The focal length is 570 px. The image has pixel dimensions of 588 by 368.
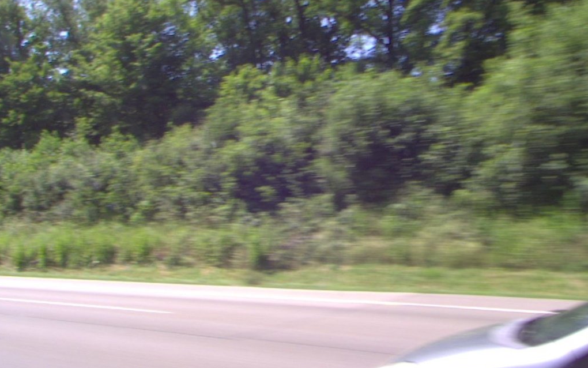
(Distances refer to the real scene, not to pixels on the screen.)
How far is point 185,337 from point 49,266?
912 inches

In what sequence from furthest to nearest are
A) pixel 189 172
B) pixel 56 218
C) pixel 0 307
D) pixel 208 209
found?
pixel 56 218 > pixel 189 172 > pixel 208 209 > pixel 0 307

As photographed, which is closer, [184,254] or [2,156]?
[184,254]

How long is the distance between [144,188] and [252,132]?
7102 mm

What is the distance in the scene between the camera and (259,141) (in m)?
26.7

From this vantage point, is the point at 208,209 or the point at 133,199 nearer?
the point at 208,209

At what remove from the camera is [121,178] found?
3084cm

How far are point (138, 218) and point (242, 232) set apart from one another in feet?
23.3

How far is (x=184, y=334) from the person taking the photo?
9.01 m

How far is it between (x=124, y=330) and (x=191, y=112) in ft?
115

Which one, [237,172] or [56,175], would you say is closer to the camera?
[237,172]

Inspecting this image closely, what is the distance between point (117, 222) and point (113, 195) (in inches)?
89.5

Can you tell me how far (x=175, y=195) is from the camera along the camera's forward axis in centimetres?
2882

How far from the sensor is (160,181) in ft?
101

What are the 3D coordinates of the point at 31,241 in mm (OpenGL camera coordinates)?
(-14555, -3045, -31243)

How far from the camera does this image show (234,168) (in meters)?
26.6

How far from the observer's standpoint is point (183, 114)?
43328mm

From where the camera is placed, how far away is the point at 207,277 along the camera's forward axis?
2275 centimetres

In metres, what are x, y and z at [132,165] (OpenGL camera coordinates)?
(-9.65, 1.02, -33.94)

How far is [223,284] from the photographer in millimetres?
20073

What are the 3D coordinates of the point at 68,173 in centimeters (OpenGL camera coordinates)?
(-1385, 58, -3497)

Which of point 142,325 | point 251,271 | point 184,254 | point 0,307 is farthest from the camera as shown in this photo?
point 184,254

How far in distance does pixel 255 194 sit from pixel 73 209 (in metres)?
12.5
